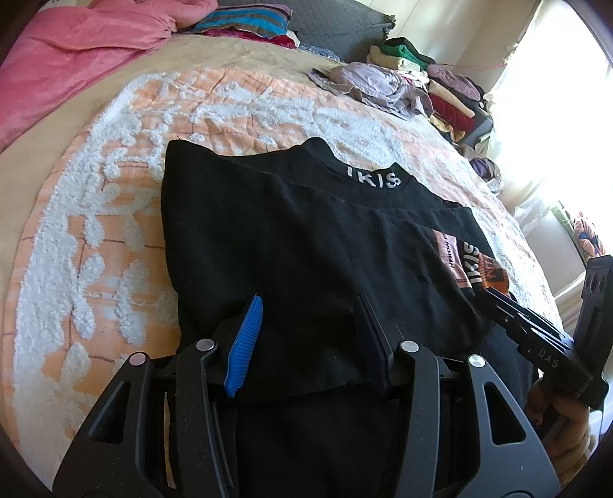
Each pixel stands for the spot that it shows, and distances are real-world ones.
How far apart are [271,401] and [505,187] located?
2027mm

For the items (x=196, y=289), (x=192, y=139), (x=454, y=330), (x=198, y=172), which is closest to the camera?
(x=196, y=289)

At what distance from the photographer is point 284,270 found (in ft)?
0.41

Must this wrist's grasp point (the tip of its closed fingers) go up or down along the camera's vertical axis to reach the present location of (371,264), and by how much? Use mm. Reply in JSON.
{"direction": "up", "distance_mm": 21}

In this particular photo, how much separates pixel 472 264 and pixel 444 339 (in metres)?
0.12

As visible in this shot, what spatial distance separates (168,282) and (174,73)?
33.0cm

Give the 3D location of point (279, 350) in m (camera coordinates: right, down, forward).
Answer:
(-0.012, 0.049, 0.101)

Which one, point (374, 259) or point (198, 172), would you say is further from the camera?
point (374, 259)

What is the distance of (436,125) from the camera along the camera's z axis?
1411 mm

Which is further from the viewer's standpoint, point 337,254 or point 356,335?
point 337,254

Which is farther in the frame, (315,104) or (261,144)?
(315,104)

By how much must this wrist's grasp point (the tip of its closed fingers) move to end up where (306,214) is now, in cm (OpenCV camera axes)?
(0.0, -5.4, 2.1)

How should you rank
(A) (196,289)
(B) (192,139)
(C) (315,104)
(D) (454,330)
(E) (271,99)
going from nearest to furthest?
1. (A) (196,289)
2. (D) (454,330)
3. (B) (192,139)
4. (E) (271,99)
5. (C) (315,104)

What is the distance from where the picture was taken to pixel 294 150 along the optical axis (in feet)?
0.69

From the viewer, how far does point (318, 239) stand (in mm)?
142

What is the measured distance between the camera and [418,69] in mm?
1216

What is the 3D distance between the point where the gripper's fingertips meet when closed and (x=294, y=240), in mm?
38

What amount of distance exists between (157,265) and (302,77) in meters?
0.68

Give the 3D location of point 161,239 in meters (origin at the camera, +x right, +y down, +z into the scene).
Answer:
(-0.094, -0.003, 0.133)

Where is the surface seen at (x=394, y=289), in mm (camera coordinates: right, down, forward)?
(61, 31, 154)

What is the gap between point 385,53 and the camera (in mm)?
1301

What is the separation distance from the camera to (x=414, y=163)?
39.0 centimetres

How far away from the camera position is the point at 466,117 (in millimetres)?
1351

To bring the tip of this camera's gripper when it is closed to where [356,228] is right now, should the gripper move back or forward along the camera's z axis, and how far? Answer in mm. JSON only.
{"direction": "forward", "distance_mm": 42}

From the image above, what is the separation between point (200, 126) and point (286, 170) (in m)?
0.12

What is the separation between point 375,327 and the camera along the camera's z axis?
0.282ft

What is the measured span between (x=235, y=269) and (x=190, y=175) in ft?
0.21
